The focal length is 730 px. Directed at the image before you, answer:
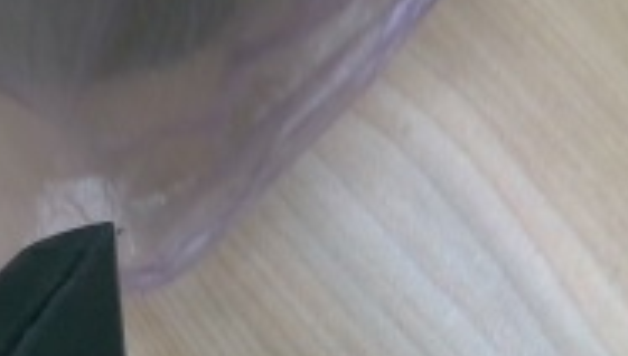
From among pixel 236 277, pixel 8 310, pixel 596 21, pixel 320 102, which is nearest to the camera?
pixel 8 310

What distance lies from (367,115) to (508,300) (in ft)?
0.199

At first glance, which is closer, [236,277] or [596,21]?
[236,277]

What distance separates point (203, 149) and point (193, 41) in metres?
0.030

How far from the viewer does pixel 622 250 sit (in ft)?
0.653

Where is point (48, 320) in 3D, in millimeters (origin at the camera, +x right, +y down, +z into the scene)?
(-27, 15, 74)

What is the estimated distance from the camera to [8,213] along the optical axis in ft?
0.548

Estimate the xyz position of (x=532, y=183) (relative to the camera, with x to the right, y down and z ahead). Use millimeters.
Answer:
(60, 2, 200)

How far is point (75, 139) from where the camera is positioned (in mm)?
176

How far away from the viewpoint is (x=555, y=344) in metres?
0.185

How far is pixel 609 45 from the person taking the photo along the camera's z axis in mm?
222

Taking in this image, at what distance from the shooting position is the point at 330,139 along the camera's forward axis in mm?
191

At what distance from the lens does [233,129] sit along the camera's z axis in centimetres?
18.6

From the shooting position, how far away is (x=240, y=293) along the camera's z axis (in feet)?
0.566

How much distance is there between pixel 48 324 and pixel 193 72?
0.123 m

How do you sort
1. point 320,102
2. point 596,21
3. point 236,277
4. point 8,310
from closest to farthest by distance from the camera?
point 8,310 < point 236,277 < point 320,102 < point 596,21

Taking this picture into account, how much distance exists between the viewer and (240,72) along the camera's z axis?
0.630ft

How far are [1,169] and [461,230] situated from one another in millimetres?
114

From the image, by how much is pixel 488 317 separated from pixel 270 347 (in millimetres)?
57

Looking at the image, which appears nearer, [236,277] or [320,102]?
[236,277]

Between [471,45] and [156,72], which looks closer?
[156,72]

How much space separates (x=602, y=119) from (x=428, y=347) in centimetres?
8.8

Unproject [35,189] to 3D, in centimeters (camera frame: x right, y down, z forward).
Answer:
(-6.5, 0.3, 17.0)
